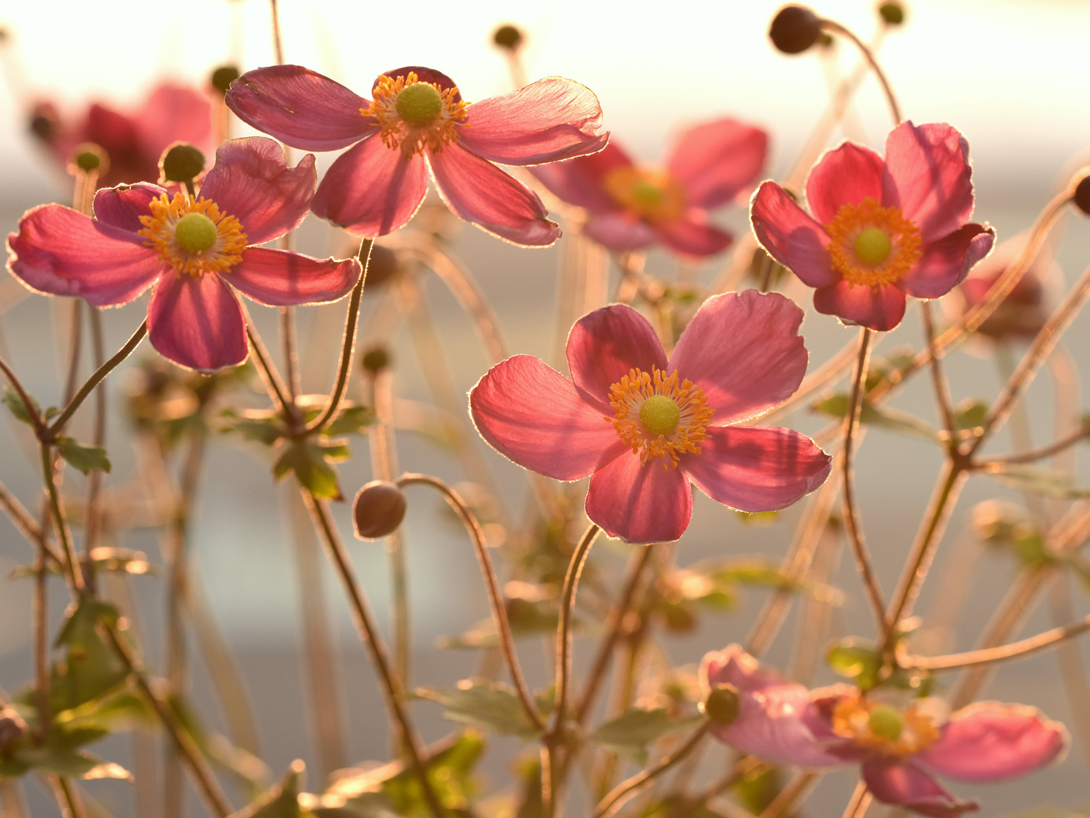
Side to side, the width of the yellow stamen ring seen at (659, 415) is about 1.7 cm.
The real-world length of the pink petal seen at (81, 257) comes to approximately 2.4 cm.
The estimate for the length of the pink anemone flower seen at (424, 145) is 6.1 cm.
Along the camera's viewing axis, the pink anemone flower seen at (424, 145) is 31.8 cm out.
